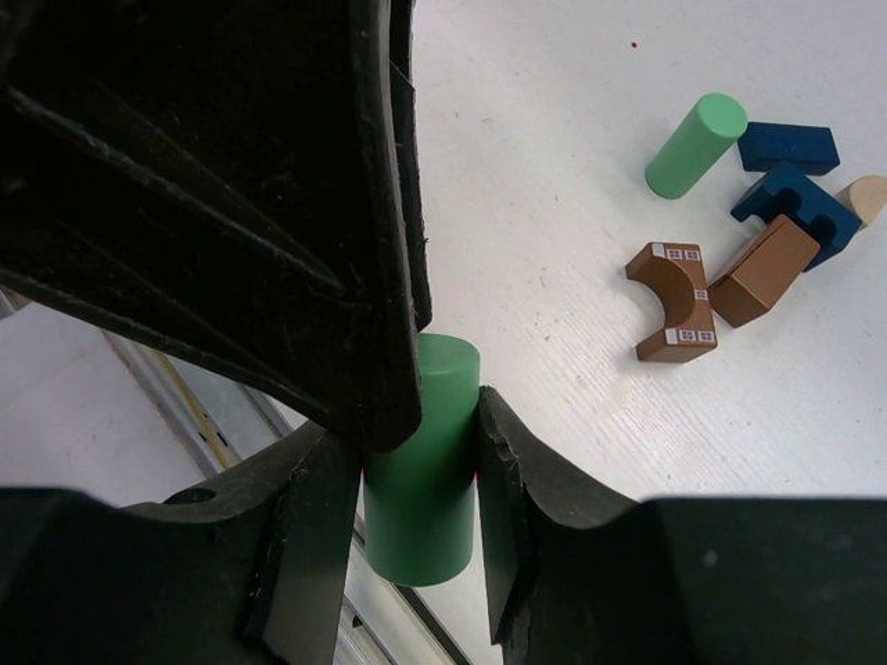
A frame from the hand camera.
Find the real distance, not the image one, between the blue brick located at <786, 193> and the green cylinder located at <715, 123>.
7.5 centimeters

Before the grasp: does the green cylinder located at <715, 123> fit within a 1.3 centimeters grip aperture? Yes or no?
no

